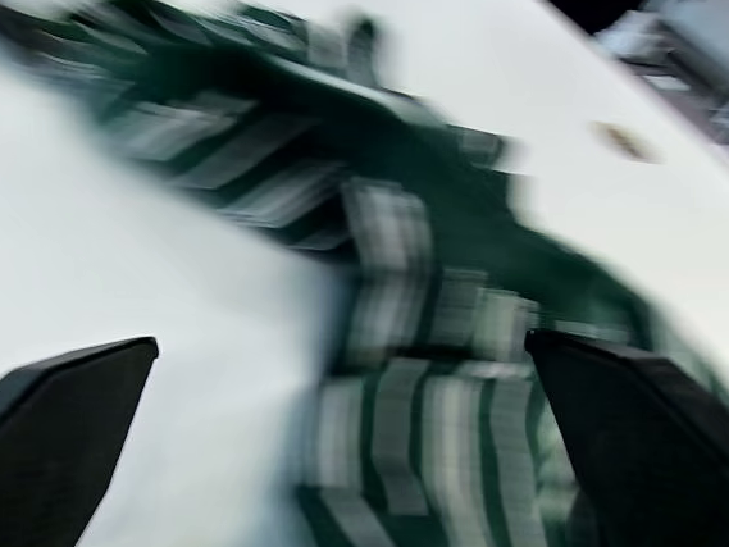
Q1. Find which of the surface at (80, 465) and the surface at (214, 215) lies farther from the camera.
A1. surface at (214, 215)

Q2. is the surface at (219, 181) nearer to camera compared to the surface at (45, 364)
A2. nope

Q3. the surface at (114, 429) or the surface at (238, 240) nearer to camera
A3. surface at (114, 429)

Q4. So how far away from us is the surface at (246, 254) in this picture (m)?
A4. 0.168

